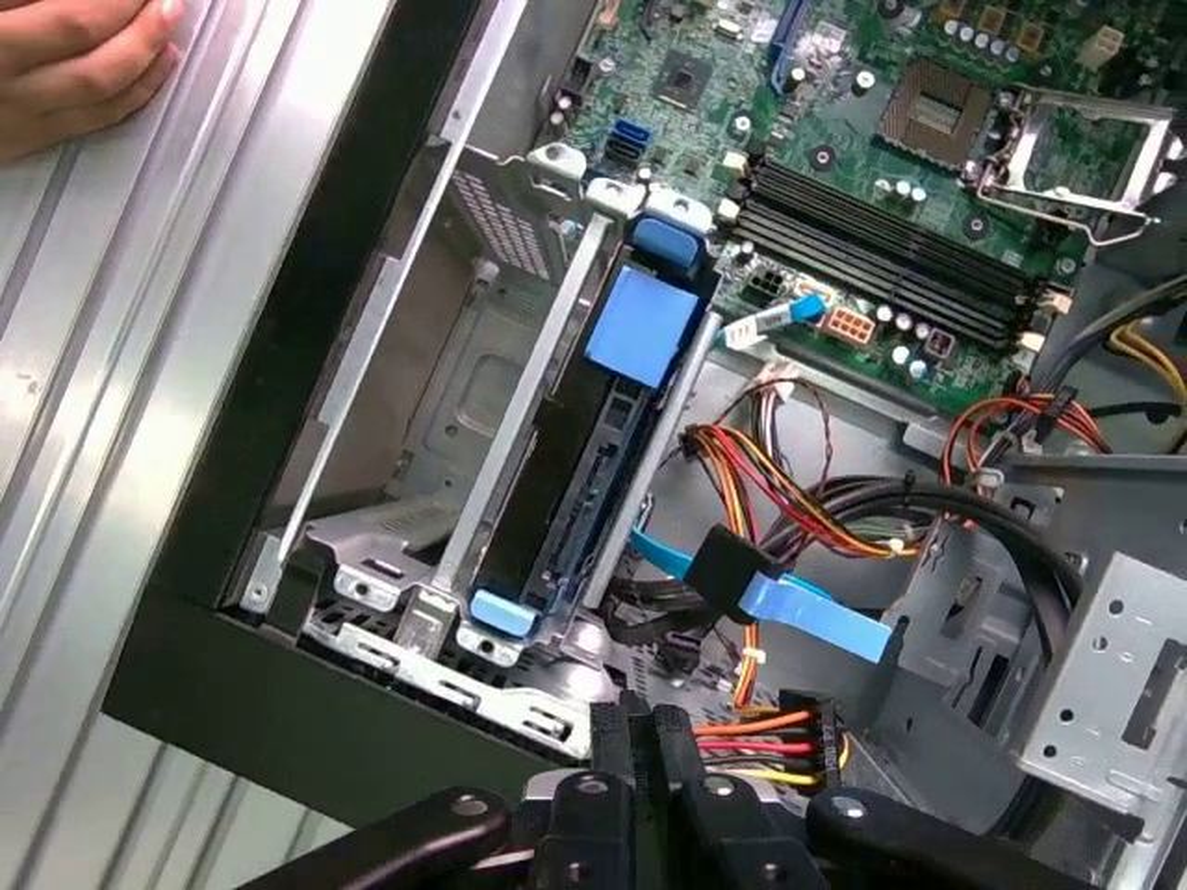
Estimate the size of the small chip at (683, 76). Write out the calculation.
True span ≈ 2.3 cm
Edge pixels: (673, 103), (691, 57)
Span in pixels = √((691 − 673)² + (103 − 57)²) = 49 px
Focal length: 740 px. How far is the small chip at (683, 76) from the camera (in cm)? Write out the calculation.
Depth = focal length × true span ÷ span in pixels = 740 × 2.3 ÷ 49 = 34.7 cm
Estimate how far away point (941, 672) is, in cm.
28.9
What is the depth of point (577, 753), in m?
0.182
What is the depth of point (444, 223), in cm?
26.4
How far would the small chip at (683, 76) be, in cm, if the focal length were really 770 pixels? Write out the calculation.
Depth = focal length × true span ÷ span in pixels = 770 × 2.3 ÷ 49 = 36.1 cm
